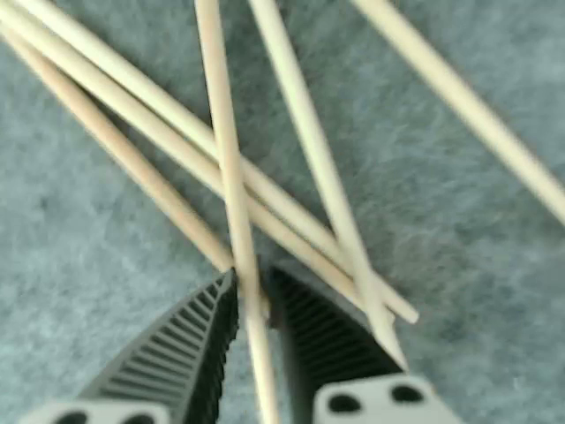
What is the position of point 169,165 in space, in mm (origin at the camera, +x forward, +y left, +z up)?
(128, 36, 15)

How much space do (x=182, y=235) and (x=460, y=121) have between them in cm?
9.3

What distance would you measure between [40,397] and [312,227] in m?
0.129

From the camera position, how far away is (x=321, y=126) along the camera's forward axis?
120 millimetres

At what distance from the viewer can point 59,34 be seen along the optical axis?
11.5 centimetres

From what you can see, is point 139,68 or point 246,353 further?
point 246,353

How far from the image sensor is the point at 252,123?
123 mm

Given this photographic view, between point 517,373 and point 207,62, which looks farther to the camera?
point 517,373

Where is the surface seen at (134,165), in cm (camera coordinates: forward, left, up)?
(12.5, 4.6, 1.5)

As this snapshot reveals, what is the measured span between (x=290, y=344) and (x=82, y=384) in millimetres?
104

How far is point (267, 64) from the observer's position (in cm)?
11.8

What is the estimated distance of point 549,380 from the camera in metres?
0.142

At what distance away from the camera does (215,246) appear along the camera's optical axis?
5.20 inches

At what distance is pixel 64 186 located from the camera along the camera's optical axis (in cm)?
12.9

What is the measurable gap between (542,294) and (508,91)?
68 mm

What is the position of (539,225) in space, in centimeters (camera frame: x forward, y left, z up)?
(12.5, -8.1, -0.4)

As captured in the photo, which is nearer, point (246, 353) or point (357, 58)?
point (357, 58)

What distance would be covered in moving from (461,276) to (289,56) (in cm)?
8.9

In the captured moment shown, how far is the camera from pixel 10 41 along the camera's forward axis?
0.116 metres

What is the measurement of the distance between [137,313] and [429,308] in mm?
102

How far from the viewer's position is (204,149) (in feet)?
0.403
